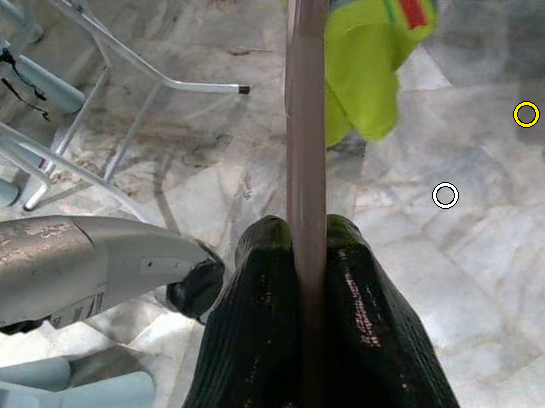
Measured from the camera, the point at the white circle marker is 0.763 m away.
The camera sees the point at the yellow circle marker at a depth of 0.788 m.
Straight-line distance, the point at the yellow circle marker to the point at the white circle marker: 0.254 m.
